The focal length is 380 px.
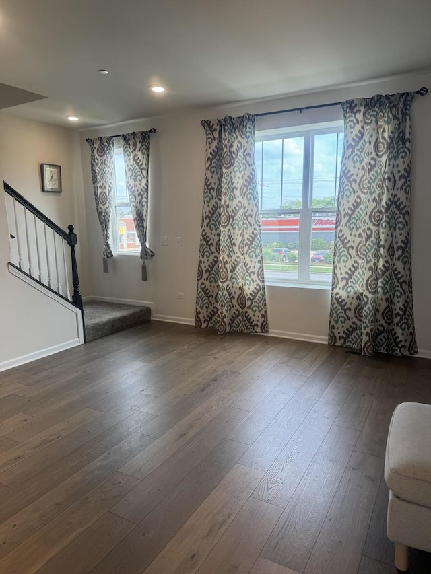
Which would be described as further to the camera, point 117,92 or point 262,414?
point 117,92

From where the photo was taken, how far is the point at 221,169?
458cm

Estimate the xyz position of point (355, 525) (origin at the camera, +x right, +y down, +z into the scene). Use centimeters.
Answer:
(64, 109, 175)

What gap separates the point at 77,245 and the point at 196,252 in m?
2.04

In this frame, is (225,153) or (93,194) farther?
(93,194)

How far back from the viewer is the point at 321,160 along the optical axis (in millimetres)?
4293

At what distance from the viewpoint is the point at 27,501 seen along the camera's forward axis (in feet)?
6.28

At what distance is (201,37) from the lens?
9.17 ft

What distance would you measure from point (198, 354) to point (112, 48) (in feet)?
9.36

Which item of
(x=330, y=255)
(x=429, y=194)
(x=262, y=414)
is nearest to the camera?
(x=262, y=414)

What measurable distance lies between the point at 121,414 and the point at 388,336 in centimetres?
279

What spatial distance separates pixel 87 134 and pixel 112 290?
7.70 ft

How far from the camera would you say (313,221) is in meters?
4.39

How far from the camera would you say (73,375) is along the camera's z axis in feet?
11.6

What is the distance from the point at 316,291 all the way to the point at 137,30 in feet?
9.92

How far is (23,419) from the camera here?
8.91ft

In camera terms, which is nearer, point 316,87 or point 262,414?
point 262,414

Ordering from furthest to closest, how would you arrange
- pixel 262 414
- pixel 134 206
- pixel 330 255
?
pixel 134 206
pixel 330 255
pixel 262 414

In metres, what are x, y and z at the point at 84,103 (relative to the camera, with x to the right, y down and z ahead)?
(-1.49, -2.09, 4.36)

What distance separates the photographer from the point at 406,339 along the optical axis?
388 centimetres

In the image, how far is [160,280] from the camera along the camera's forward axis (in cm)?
540

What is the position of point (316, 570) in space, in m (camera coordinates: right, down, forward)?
(0.40, 1.13, 1.52)

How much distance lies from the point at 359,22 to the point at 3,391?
3.88 metres
